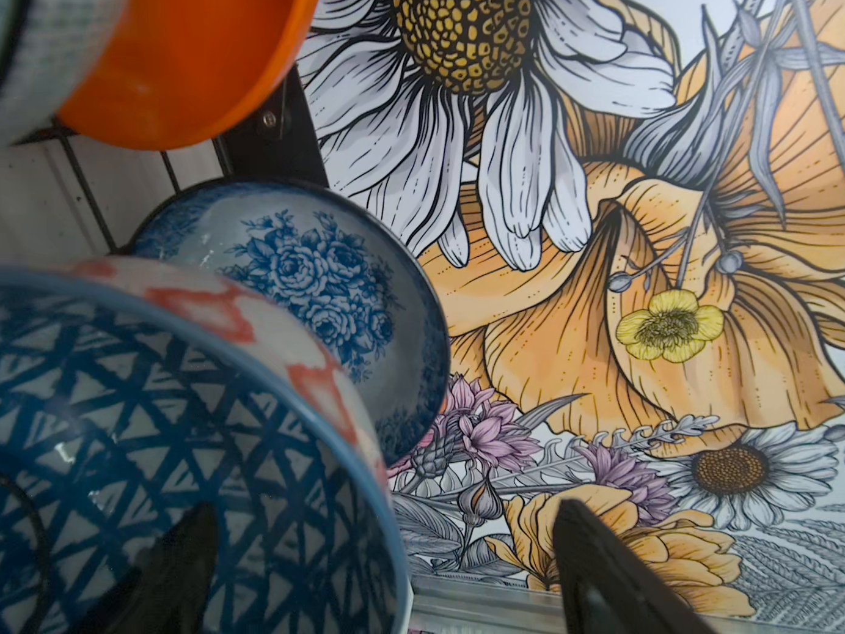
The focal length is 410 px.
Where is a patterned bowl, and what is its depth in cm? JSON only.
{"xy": [283, 238], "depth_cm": 17.1}
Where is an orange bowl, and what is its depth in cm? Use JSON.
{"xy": [210, 33], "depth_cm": 10.8}
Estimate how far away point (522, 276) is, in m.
0.308
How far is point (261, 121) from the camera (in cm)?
16.9
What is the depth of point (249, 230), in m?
0.166
